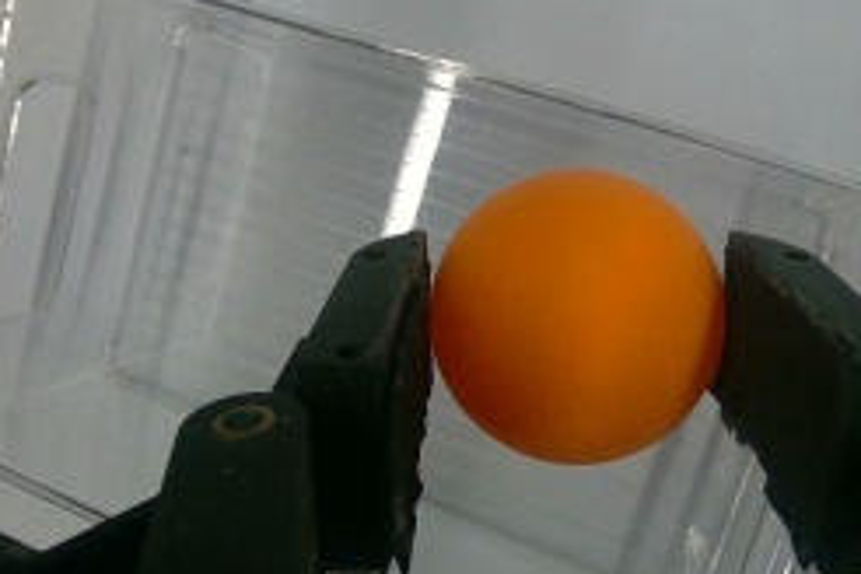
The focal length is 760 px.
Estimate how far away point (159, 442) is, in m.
0.32
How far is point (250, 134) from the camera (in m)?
0.30
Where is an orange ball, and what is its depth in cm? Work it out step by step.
Pixel: (575, 306)
Edges: (432, 318), (722, 318)
Size in pixels = 722 − 432 = 290 px
Actual size ≈ 3.5 cm
Depth = focal length × actual size ÷ size in pixels = 760 × 3.5 ÷ 290 = 9.2 cm
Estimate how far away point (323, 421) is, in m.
0.07
